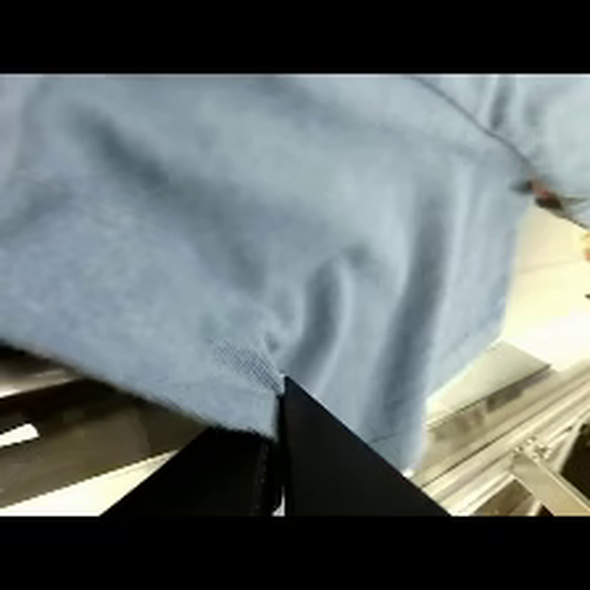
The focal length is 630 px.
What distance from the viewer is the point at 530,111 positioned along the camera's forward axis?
0.671ft

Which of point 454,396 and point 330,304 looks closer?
point 330,304

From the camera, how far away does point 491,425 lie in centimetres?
38.3

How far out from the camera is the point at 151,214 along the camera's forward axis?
0.122 meters

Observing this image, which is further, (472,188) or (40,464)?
(472,188)

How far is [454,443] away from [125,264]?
0.272 m

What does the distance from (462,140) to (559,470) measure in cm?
41.4

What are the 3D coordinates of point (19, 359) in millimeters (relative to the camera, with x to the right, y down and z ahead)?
(-47, 10, 116)

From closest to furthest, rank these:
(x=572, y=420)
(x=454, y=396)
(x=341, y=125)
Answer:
(x=341, y=125) → (x=454, y=396) → (x=572, y=420)

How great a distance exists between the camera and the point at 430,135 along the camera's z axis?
0.182 metres

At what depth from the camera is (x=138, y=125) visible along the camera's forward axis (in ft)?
0.369

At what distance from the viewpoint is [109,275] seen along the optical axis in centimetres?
11.7

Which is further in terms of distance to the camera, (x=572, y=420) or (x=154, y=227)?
(x=572, y=420)

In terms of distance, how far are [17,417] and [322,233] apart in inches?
3.34

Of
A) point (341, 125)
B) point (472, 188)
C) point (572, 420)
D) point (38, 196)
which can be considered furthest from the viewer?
point (572, 420)

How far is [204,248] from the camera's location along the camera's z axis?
5.30 inches

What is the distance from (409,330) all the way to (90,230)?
0.136 m

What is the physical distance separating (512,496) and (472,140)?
30.1 centimetres

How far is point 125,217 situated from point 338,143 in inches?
2.45

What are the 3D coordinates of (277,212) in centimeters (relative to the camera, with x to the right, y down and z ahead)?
(0.1, -2.2, 14.8)

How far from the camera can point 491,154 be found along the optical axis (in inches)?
8.29

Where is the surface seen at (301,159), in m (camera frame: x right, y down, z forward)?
(0.006, -0.034, 0.148)

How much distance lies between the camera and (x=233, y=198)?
136mm
